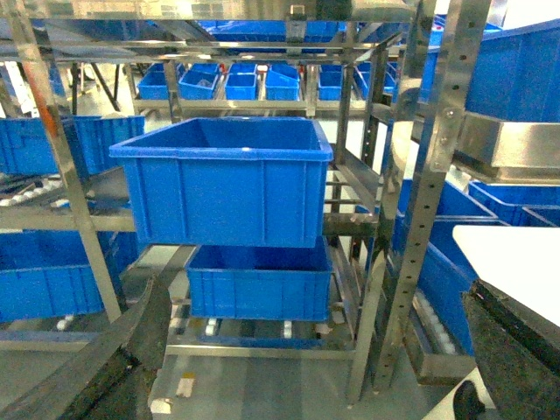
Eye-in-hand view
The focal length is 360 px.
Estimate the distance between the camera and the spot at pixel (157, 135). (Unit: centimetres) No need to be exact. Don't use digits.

seventy-two centimetres

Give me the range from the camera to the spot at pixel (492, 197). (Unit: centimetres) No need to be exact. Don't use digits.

one hundred thirty-three centimetres

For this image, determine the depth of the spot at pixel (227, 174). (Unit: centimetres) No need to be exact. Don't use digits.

fifty-five centimetres

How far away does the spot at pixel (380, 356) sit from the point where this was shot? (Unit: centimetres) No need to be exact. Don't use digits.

one hundred two centimetres

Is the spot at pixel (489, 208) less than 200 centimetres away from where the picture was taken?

yes

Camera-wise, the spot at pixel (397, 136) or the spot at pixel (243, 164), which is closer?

the spot at pixel (243, 164)

